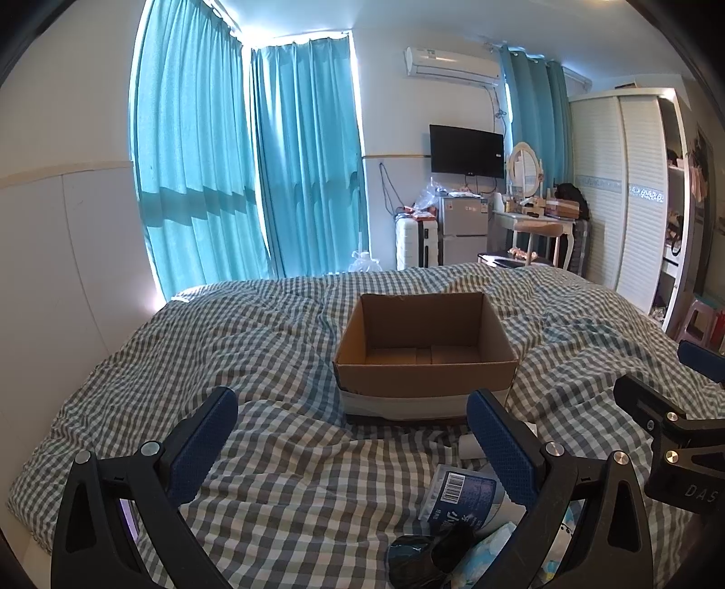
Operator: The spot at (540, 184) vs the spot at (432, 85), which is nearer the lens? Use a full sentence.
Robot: In the depth comparison of the spot at (540, 184) and the spot at (432, 85), the closer one is the spot at (432, 85).
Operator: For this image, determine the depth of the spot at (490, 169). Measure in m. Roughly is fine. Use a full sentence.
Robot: The spot at (490, 169) sits 2.05 m from the camera.
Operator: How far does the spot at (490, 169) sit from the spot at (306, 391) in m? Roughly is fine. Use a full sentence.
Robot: Measured in 3D, the distance from the spot at (306, 391) to the spot at (490, 169) is 2.54 m.
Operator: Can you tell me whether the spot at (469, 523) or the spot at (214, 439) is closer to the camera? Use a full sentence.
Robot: Of the spot at (469, 523) and the spot at (214, 439), the lower depth value goes to the spot at (214, 439).
